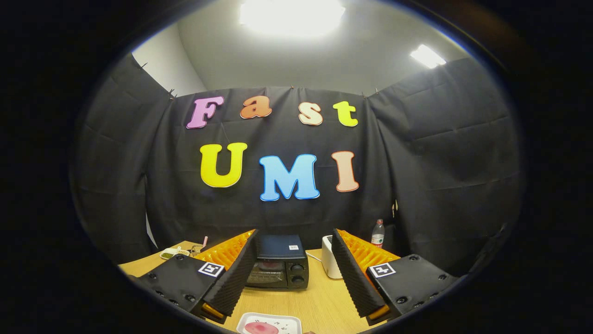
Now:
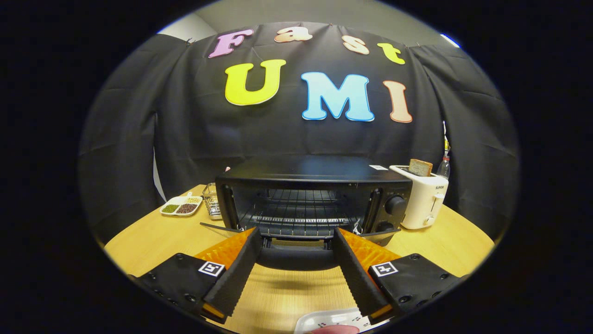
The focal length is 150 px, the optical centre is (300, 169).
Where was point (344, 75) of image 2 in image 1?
[295, 157]
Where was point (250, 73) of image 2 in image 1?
[219, 156]
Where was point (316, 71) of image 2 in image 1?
[271, 155]
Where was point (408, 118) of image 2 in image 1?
[355, 186]
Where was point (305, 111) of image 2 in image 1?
[262, 193]
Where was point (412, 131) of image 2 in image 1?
[360, 195]
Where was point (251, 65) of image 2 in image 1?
[220, 146]
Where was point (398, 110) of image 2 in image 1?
[344, 180]
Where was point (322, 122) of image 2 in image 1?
[276, 202]
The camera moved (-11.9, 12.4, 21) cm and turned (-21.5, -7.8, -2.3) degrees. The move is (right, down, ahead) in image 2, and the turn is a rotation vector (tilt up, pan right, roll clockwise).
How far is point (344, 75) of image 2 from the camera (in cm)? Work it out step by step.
In image 1: (295, 157)
Lens distortion: too large to triangulate
Estimated depth ≈ 55.1 cm
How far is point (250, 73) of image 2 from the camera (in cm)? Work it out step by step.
In image 1: (219, 156)
Lens distortion: too large to triangulate
Estimated depth ≈ 52.7 cm
